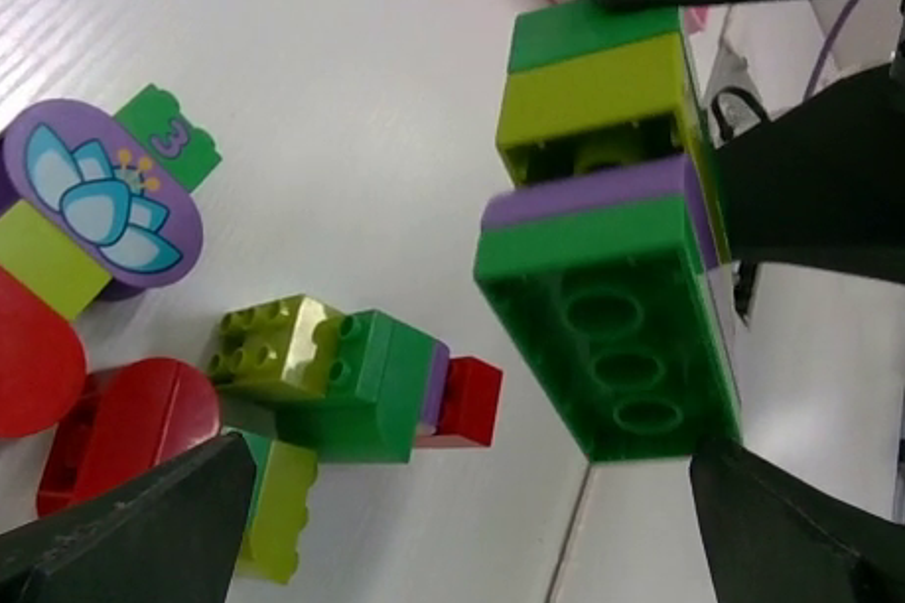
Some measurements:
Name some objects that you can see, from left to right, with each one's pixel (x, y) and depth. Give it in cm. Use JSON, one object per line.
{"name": "red toy block", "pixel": [135, 418], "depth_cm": 23.1}
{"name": "green toy block", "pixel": [188, 152], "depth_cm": 25.1}
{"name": "yellow-green toy block", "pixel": [278, 517], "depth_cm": 26.5}
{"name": "green toy block", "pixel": [284, 349], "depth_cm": 25.7}
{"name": "green toy block", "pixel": [379, 379], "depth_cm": 26.2}
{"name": "red toy block", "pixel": [472, 391], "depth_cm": 29.5}
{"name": "green toy block", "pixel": [608, 308], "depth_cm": 11.9}
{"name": "yellow-green toy block", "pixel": [631, 103], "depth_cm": 12.2}

